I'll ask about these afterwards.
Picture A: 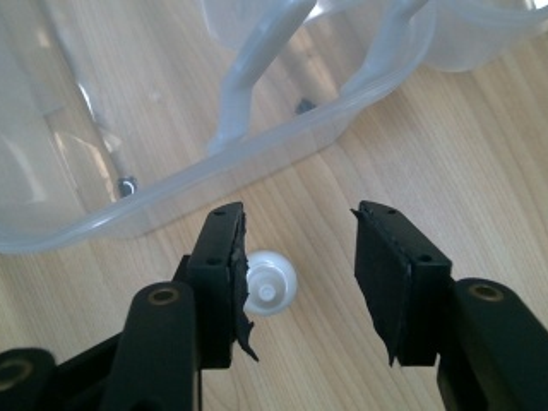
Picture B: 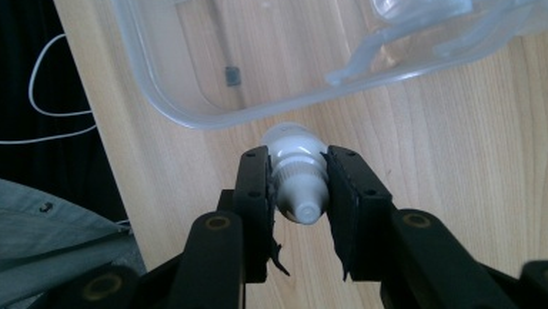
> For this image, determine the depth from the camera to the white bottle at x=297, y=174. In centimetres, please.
9.5
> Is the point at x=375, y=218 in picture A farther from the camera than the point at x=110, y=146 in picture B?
No
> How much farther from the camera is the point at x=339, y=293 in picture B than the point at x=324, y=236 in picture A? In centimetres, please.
4.6
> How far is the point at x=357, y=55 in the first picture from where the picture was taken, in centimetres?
24.0
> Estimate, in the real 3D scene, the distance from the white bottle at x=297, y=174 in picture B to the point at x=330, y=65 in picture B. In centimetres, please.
17.0
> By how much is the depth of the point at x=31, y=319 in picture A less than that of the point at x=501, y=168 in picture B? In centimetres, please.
4.5
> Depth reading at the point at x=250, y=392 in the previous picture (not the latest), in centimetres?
21.6
